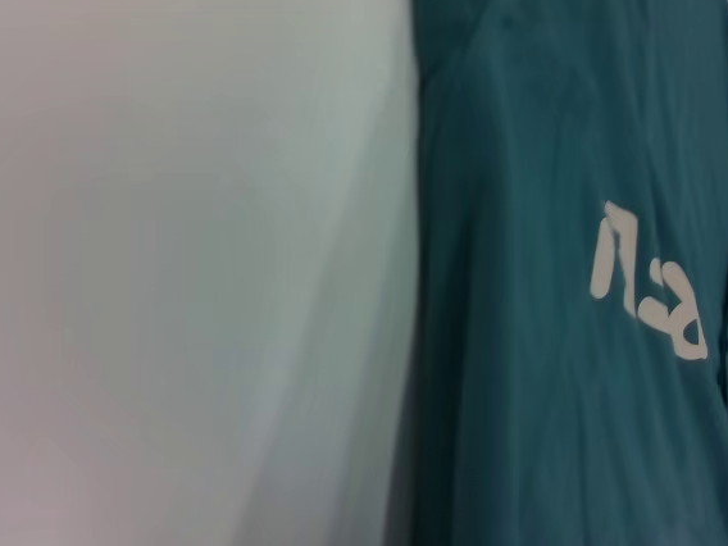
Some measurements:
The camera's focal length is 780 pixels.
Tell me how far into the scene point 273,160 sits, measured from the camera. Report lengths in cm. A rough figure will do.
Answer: 18 cm
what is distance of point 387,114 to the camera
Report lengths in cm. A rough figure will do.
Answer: 22 cm
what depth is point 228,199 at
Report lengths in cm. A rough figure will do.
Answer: 16 cm
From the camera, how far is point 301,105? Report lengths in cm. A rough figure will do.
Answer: 19 cm
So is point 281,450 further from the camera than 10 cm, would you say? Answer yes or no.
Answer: yes
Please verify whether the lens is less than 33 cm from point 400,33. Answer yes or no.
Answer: yes
